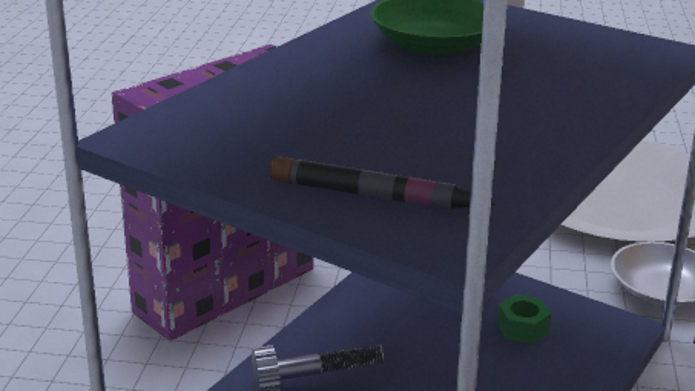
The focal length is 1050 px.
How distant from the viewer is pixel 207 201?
22.67 inches

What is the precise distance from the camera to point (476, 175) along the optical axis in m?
0.461

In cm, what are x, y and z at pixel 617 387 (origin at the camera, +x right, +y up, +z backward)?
(21.3, -15.1, -83.0)

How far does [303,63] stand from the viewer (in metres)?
0.742

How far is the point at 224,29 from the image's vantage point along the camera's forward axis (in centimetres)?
157.1

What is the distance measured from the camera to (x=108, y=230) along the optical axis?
105.9 cm

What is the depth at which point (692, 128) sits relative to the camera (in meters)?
1.287

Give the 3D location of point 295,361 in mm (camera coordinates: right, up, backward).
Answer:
(-40, -126, -814)

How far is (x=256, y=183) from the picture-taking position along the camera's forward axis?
23.04 inches

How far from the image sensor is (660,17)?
165.1cm

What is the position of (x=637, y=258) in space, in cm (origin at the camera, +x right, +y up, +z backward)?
(27.8, -6.0, -100.0)

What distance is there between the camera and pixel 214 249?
0.897 meters
